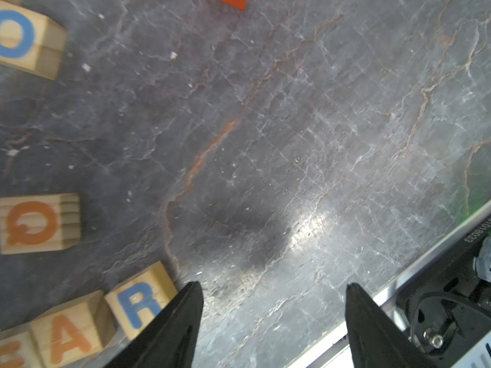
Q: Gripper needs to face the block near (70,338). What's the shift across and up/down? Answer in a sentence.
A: Jog 11.6 cm to the left and 4.3 cm down.
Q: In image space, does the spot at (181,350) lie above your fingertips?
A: No.
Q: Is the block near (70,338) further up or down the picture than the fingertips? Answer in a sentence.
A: The block near (70,338) is further down in the picture.
